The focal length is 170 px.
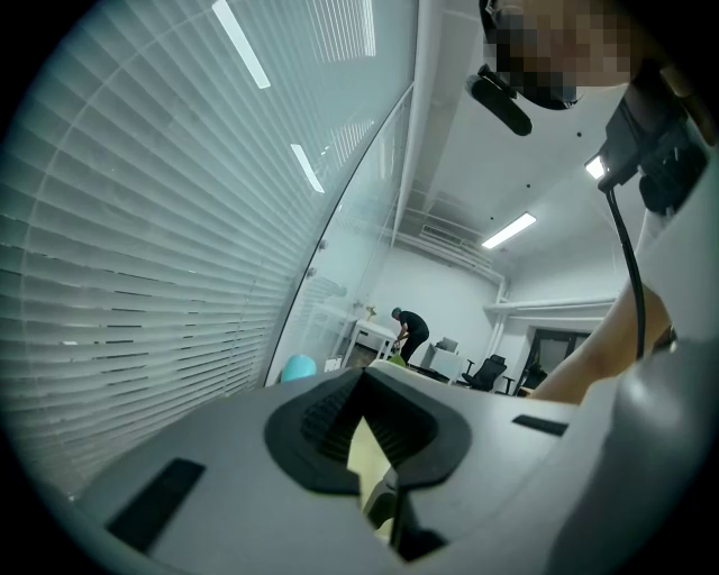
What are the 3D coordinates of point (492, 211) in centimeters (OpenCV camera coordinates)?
(228.0, -129.3, 236.6)

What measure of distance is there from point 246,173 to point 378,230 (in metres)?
1.32

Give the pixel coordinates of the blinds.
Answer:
(136,282)

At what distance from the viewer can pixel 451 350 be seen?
3285 millimetres

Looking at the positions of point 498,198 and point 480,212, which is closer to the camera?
point 498,198

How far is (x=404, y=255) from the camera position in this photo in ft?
12.94

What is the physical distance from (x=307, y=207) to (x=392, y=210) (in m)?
1.63

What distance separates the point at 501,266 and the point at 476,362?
2350mm

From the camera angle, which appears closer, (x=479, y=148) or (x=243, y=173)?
(x=243, y=173)

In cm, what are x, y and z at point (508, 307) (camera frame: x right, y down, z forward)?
(278.3, 40.0, 260.0)

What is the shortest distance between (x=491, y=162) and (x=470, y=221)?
59.40 inches

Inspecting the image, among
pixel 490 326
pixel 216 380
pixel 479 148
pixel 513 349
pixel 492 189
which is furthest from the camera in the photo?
pixel 490 326

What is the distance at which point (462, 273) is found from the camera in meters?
3.74

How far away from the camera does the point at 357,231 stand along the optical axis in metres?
0.89

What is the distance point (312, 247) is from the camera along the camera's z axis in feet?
1.64

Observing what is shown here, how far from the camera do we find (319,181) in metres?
0.40

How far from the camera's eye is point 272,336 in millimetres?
477

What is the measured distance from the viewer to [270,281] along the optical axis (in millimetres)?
385
